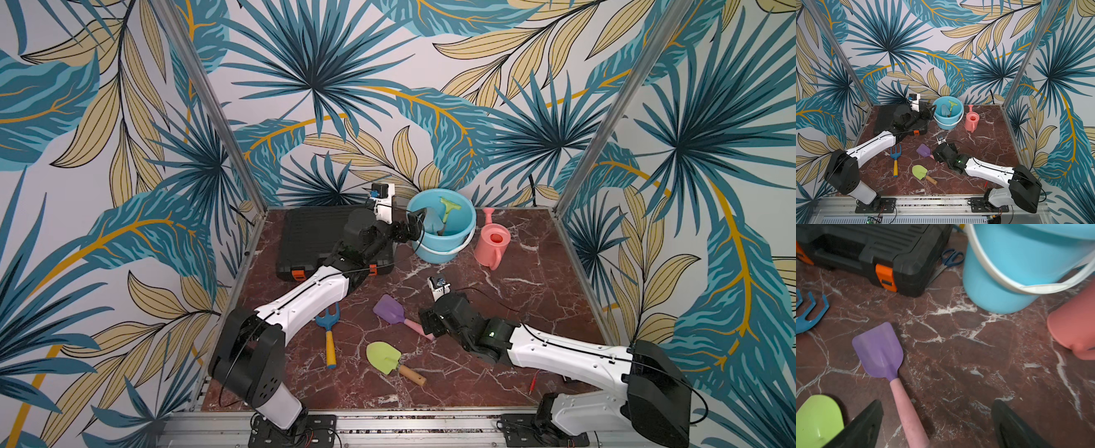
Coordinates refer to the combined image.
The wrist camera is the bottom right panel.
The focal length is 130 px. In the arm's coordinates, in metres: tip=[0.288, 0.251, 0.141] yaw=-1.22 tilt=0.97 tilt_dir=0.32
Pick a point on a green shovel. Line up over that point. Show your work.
Green shovel: pixel (814, 420)
Spot straight below the gripper: (932, 408)
Gap right in the picture ≈ -0.180 m
Gap up in the picture ≈ -0.017 m
Picture right, in the arm's axes = (cos(yaw), sin(yaw)) = (cos(-1.22), sin(-1.22)) = (0.344, -0.939)
Picture up, in the arm's axes = (-sin(yaw), cos(yaw)) = (0.939, 0.344)
Move = gap right · picture right + gap up · picture up = -0.180 · (0.344, -0.939) + (-0.017) · (0.939, 0.344) = (-0.078, 0.163) m
Goal = tip + move = (0.288, 0.251) + (-0.078, 0.163) = (0.210, 0.414) m
Distance to move = √((-0.078)² + 0.163²) = 0.181 m
Lined up already (within 0.02 m)? 0.181 ≥ 0.02, so no
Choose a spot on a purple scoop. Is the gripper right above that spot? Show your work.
Purple scoop: pixel (878, 350)
Spot straight below the gripper: (932, 408)
Gap right in the picture ≈ -0.104 m
Gap up in the picture ≈ 0.087 m
Picture right, in the arm's axes = (cos(yaw), sin(yaw)) = (cos(-1.22), sin(-1.22)) = (0.344, -0.939)
Picture up, in the arm's axes = (-sin(yaw), cos(yaw)) = (0.939, 0.344)
Move = gap right · picture right + gap up · picture up = -0.104 · (0.344, -0.939) + 0.087 · (0.939, 0.344) = (0.046, 0.128) m
Goal = tip + move = (0.288, 0.251) + (0.046, 0.128) = (0.334, 0.379) m
Distance to move = √(0.046² + 0.128²) = 0.136 m
Lined up (within 0.02 m)? 0.136 ≥ 0.02, so no
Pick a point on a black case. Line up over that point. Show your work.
Black case: pixel (869, 249)
Spot straight below the gripper: (932, 408)
Gap right in the picture ≈ -0.135 m
Gap up in the picture ≈ 0.254 m
Picture right, in the arm's axes = (cos(yaw), sin(yaw)) = (cos(-1.22), sin(-1.22)) = (0.344, -0.939)
Picture up, in the arm's axes = (-sin(yaw), cos(yaw)) = (0.939, 0.344)
Move = gap right · picture right + gap up · picture up = -0.135 · (0.344, -0.939) + 0.254 · (0.939, 0.344) = (0.192, 0.214) m
Goal = tip + move = (0.288, 0.251) + (0.192, 0.214) = (0.480, 0.465) m
Distance to move = √(0.192² + 0.214²) = 0.288 m
Lined up already (within 0.02 m)? 0.288 ≥ 0.02, so no
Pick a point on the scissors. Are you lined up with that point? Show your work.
Scissors: pixel (951, 259)
Spot straight below the gripper: (932, 408)
Gap right in the picture ≈ 0.043 m
Gap up in the picture ≈ 0.342 m
Picture right, in the arm's axes = (cos(yaw), sin(yaw)) = (cos(-1.22), sin(-1.22)) = (0.344, -0.939)
Picture up, in the arm's axes = (-sin(yaw), cos(yaw)) = (0.939, 0.344)
Move = gap right · picture right + gap up · picture up = 0.043 · (0.344, -0.939) + 0.342 · (0.939, 0.344) = (0.336, 0.077) m
Goal = tip + move = (0.288, 0.251) + (0.336, 0.077) = (0.624, 0.328) m
Distance to move = √(0.336² + 0.077²) = 0.345 m
Lined up (within 0.02 m)? 0.345 ≥ 0.02, so no
